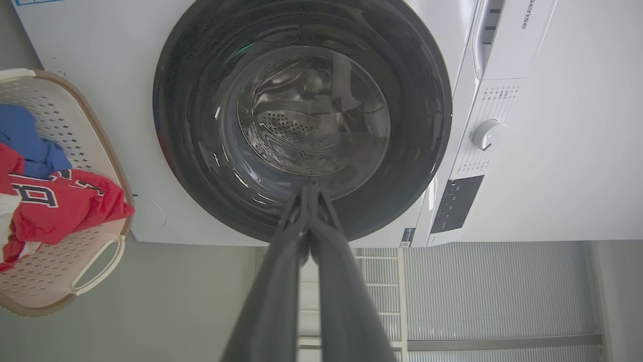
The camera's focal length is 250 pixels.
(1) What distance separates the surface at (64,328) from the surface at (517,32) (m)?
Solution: The actual distance between the surface at (64,328) and the surface at (517,32) is close to 0.979 m.
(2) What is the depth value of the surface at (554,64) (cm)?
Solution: The depth of the surface at (554,64) is 39.8 cm.
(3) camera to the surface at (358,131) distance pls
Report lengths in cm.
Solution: The z-distance from the camera to the surface at (358,131) is 47.3 cm.
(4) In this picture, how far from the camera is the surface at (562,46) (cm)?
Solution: The distance from the camera to the surface at (562,46) is 38.1 cm.
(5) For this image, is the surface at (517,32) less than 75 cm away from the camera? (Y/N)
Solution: Y
